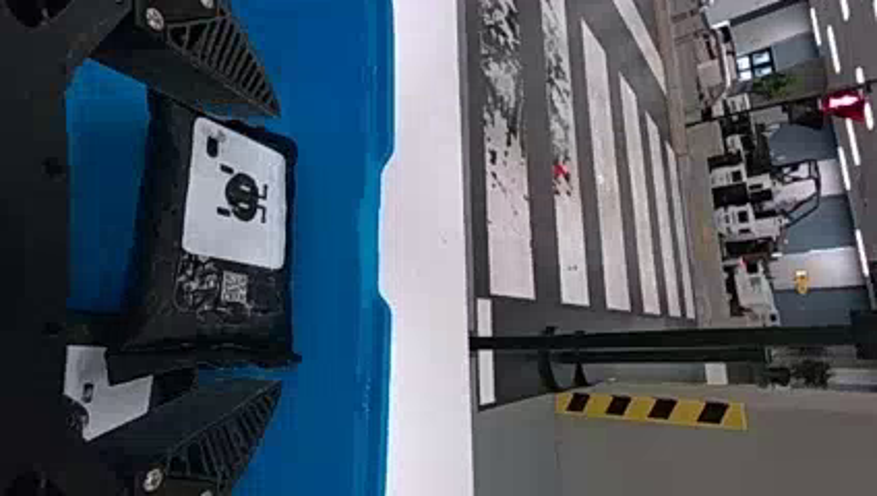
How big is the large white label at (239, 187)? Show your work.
Actual span ≈ 6.4 cm
Opposite edges: (232, 260), (244, 136)
Span in the image = √((244 - 232)² + (260 - 136)²) = 125 px
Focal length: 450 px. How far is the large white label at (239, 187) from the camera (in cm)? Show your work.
Distance = focal length × actual span / span in the image = 450 × 6.4 / 125 = 23.0 cm
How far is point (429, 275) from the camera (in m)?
0.389
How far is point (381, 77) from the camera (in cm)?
26.3
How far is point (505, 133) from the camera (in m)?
2.183
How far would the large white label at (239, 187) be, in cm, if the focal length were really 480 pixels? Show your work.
Distance = focal length × actual span / span in the image = 480 × 6.4 / 125 = 24.6 cm
